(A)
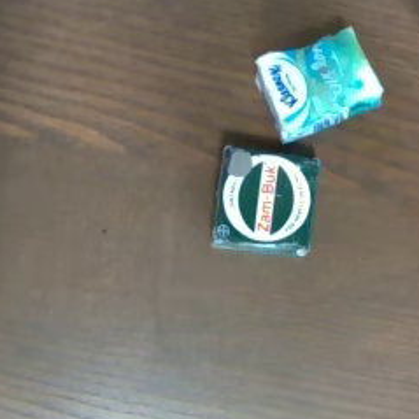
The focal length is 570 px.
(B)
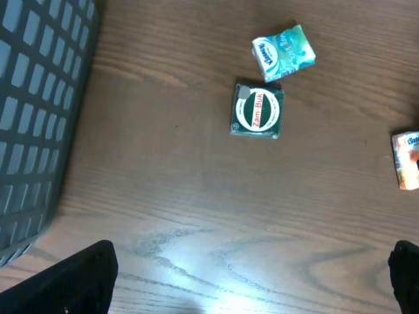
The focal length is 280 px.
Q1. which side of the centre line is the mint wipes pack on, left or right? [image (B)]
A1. Right.

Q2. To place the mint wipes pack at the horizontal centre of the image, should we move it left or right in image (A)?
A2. Left.

